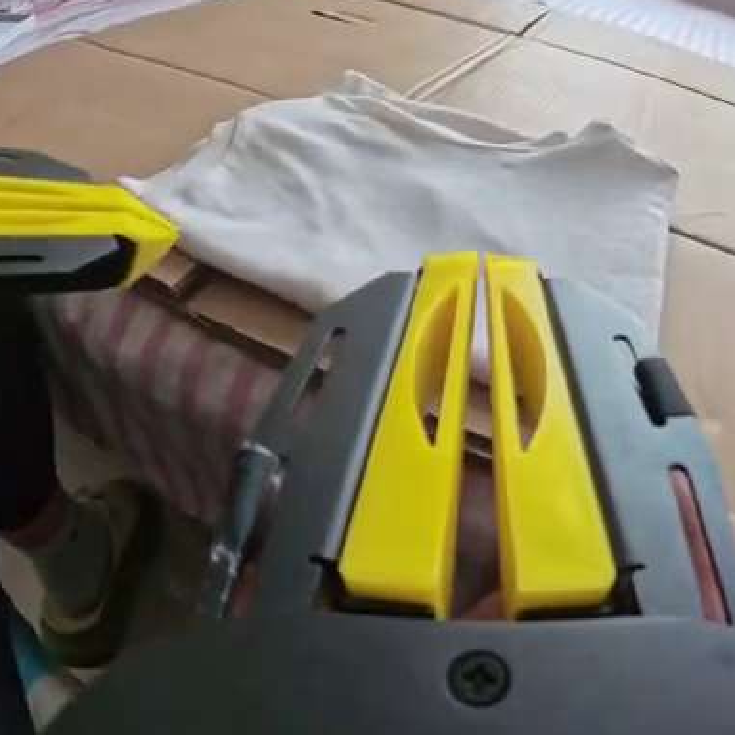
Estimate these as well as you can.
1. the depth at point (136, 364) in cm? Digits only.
43
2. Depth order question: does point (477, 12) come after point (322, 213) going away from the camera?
yes
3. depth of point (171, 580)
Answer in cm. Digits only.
94
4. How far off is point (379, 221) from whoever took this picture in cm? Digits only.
42
